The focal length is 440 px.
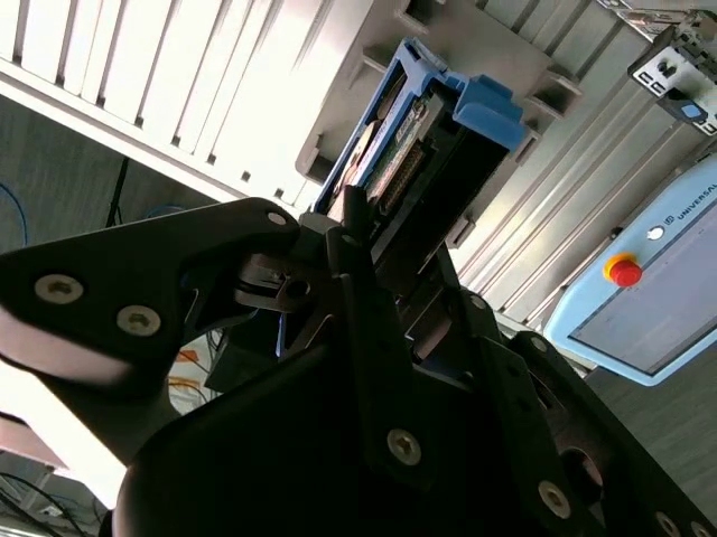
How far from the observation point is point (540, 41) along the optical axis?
407mm

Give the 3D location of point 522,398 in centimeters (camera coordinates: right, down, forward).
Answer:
(3.3, 2.7, 8.9)

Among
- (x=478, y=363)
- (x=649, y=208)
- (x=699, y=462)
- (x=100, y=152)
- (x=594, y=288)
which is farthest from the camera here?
(x=699, y=462)

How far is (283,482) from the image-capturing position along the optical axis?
0.061 meters

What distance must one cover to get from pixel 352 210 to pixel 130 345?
80mm

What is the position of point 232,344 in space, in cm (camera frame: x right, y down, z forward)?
(-35.2, 21.9, 124.6)

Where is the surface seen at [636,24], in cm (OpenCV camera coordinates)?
(23.7, -20.6, 37.2)

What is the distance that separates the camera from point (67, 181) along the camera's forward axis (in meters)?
1.357

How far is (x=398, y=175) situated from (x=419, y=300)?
3.9cm

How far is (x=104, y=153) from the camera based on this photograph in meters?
1.306

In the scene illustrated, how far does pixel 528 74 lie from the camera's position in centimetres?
41.5

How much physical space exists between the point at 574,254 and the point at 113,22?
0.543 m

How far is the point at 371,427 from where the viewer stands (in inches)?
2.67

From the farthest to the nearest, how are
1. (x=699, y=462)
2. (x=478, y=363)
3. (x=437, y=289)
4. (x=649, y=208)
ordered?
(x=699, y=462) > (x=649, y=208) > (x=437, y=289) > (x=478, y=363)

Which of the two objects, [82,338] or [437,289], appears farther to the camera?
[437,289]

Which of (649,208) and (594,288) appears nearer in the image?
(649,208)

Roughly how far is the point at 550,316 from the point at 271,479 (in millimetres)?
530

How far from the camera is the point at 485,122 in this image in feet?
0.372

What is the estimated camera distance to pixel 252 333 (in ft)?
4.083

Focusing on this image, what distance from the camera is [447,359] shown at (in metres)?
0.116

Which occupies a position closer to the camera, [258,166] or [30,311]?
[30,311]

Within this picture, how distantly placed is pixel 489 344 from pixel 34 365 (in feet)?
0.284

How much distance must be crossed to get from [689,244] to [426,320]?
492 mm
